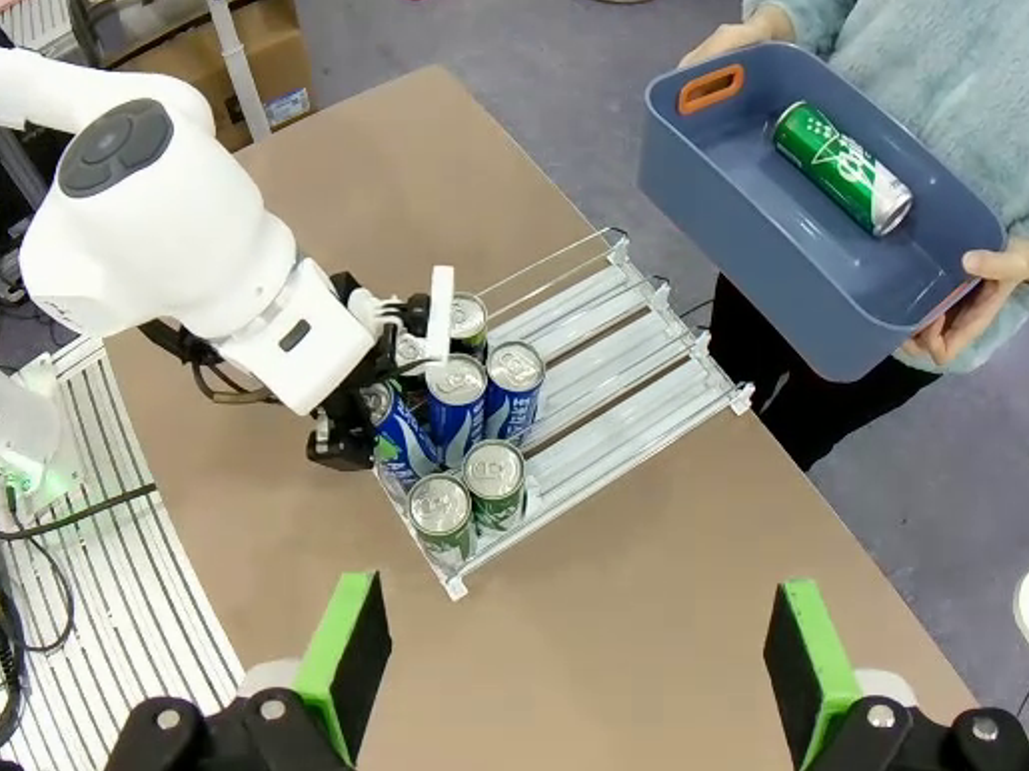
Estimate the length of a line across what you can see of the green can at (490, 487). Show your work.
True size ≈ 4.5 cm
Edges: (468, 487), (524, 487)
Apparent size = 524 - 468 = 56 px
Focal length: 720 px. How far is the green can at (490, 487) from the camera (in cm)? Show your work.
Distance = focal length · true size / apparent size = 720 · 4.5 / 56 = 57.9 cm
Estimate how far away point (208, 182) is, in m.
0.33
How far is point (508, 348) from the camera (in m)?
0.63
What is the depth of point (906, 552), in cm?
166.4
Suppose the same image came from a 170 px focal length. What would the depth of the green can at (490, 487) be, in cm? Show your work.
Distance = focal length · true size / apparent size = 170 · 4.5 / 56 = 13.7 cm
